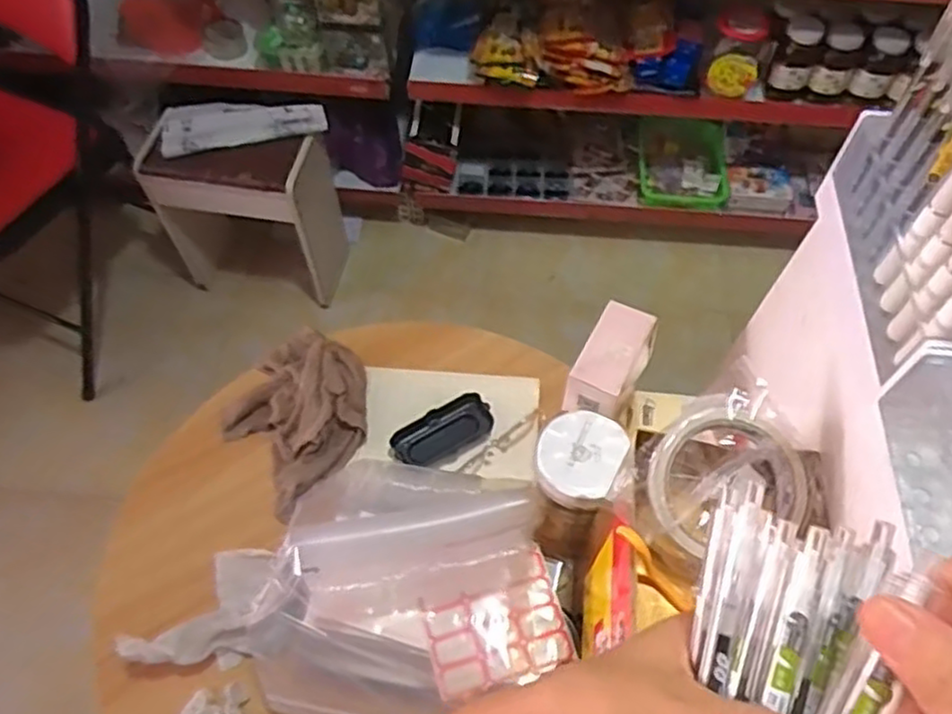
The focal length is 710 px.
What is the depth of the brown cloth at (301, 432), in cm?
76.4
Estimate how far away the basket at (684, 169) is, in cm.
174.0
